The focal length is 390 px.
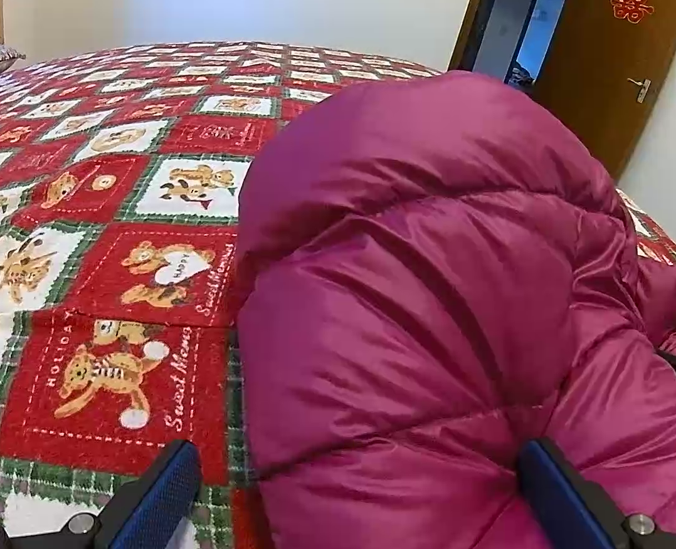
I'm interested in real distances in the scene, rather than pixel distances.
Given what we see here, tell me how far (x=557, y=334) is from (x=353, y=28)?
220.1 centimetres

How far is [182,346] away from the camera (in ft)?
0.479

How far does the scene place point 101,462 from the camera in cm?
10.1

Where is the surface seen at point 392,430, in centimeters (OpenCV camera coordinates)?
(1.2, 3.5, 8.2)

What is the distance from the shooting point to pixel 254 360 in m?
0.108

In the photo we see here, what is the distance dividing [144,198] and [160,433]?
0.169 meters

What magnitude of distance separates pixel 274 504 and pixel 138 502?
35 mm

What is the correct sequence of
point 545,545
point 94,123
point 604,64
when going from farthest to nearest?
point 604,64, point 94,123, point 545,545

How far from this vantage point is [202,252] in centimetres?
19.5

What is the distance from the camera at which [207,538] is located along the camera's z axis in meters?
0.091

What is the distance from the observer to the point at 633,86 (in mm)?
1520

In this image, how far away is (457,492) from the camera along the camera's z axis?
7.6 centimetres

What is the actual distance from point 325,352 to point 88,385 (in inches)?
3.99

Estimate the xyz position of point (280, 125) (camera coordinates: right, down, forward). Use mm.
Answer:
(-56, -147, 357)

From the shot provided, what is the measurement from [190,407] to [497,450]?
0.339 feet

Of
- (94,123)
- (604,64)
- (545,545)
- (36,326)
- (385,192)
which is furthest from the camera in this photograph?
(604,64)

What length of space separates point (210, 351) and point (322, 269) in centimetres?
7.1

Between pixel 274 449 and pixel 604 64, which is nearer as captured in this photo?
pixel 274 449

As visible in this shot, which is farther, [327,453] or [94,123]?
[94,123]

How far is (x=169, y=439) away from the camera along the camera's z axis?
0.114 metres

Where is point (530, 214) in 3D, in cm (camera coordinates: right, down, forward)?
(5.7, -2.0, 10.6)

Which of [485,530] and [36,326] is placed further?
[36,326]

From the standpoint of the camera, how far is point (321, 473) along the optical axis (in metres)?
0.079
